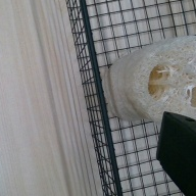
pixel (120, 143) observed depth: 9.3 inches
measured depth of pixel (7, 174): 8.2 inches
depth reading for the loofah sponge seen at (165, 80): 6.4 inches
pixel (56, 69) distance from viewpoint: 8.8 inches
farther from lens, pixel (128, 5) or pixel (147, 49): pixel (128, 5)
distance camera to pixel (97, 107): 9.2 inches
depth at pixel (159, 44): 6.3 inches
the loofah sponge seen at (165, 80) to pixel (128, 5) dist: 4.6 inches
